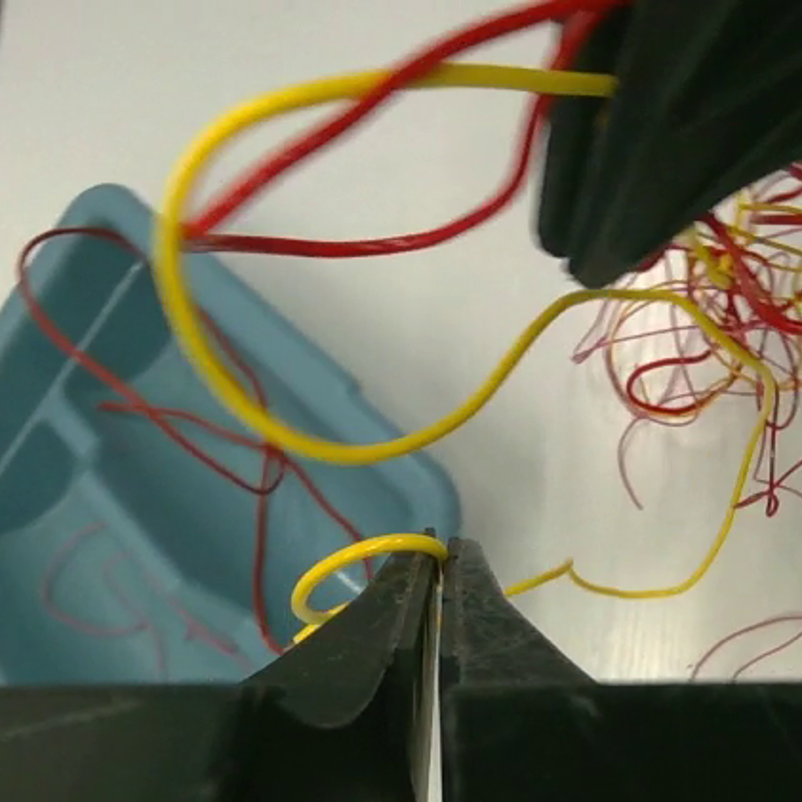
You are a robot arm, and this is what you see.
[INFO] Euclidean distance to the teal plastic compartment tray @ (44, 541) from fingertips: 43.7 centimetres
